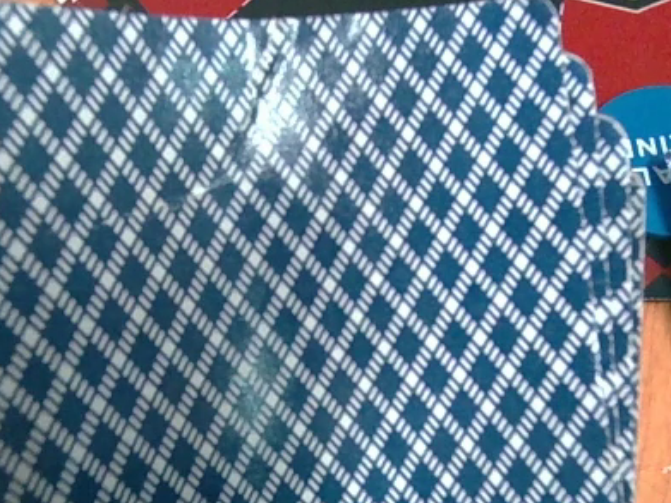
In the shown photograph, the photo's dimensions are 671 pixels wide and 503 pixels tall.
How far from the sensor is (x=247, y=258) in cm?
5.7

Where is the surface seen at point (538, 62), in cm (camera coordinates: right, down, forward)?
(1.7, -1.6, 5.9)

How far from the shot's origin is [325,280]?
0.06 metres

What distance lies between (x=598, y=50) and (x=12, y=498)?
0.22 metres

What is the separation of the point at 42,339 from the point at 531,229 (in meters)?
0.04

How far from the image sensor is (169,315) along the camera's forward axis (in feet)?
0.18

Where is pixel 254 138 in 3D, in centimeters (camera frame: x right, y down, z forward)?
(-0.7, -0.9, 5.7)

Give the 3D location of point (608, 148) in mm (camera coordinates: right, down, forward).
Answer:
(23, -9, 59)

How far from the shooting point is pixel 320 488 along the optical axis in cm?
5.9

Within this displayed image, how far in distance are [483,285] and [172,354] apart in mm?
27

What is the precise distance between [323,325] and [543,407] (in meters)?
0.02

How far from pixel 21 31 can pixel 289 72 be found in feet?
0.07

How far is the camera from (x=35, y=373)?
5.2 centimetres

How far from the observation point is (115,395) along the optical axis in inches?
2.15

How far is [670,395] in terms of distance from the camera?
0.590 ft

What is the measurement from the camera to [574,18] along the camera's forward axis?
0.22 metres

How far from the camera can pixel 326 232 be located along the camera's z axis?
5.8 cm

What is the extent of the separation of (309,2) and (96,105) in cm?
20.7
